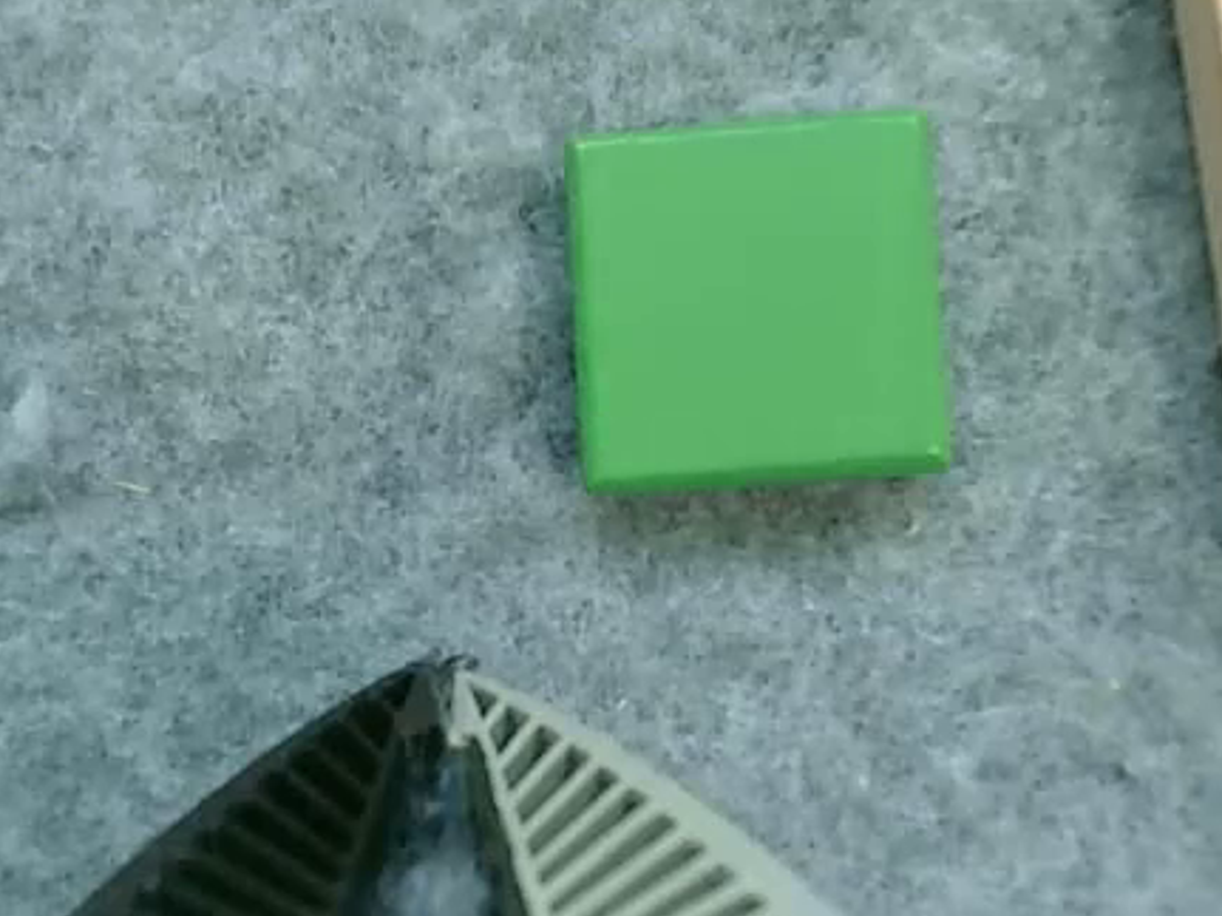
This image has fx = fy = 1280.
(1) How wide is the green square, for grasping purposes? [centimetres] No need to be exact. Write numbers in words.
Solution: three centimetres
(2) Work out how far the green square is from the camera's viewpoint. [centimetres] No need to be exact. Write numbers in words.
Solution: twelve centimetres
